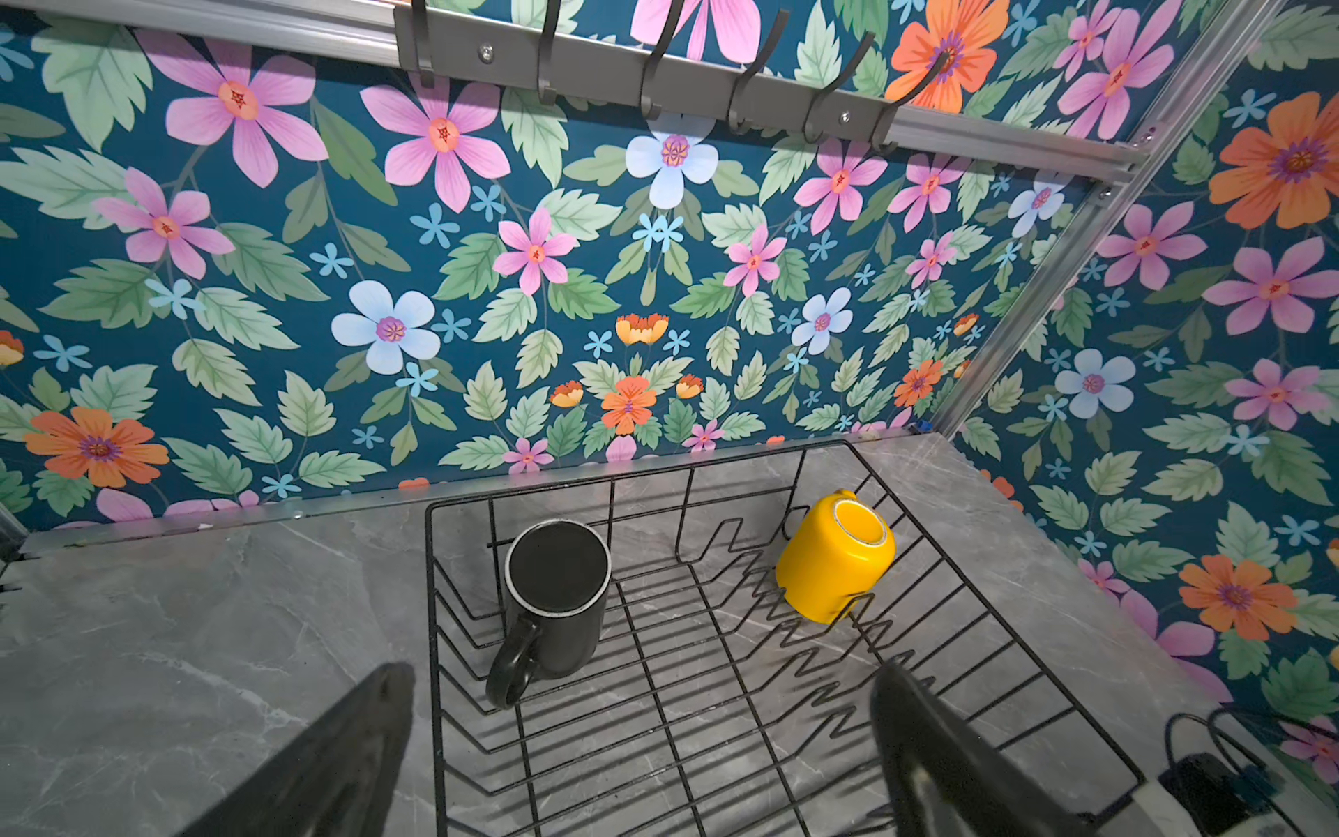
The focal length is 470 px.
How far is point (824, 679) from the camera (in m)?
0.451
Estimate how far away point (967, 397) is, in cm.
77.9
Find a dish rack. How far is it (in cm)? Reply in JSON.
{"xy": [704, 734], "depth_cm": 39.9}
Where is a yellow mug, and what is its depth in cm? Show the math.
Position in the image: (839, 553)
Edge pixels: (792, 606), (873, 510)
Apparent size = √((873 - 792)² + (606 - 510)²) = 126 px
Real size ≈ 11.7 cm
Depth = focal length × real size / apparent size = 470 × 11.7 / 126 = 43.6 cm
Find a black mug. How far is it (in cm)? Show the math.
Position in the image: (555, 568)
Edge pixels: (541, 679), (564, 519)
Apparent size = √((564 - 541)² + (679 - 519)²) = 162 px
Real size ≈ 12.5 cm
Depth = focal length × real size / apparent size = 470 × 12.5 / 162 = 36.3 cm
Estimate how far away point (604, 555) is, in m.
0.366
